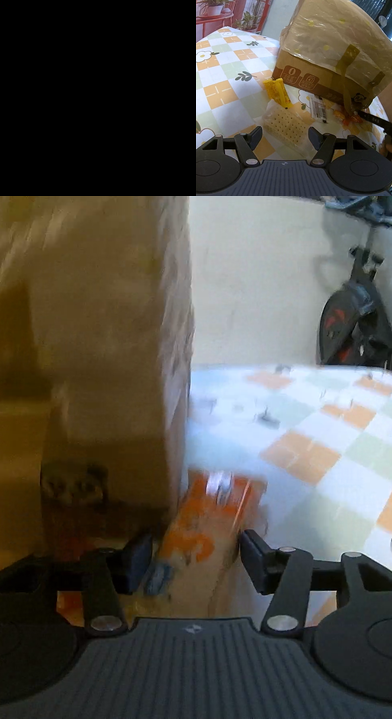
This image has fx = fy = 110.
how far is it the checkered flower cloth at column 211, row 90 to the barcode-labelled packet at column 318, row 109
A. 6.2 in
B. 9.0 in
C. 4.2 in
B
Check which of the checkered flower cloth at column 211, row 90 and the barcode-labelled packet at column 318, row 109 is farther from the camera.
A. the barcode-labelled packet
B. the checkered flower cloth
A
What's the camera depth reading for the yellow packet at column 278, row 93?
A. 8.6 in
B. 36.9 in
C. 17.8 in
A
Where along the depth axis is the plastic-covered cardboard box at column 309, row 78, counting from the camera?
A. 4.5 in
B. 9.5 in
B
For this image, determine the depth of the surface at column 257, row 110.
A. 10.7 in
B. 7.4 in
B
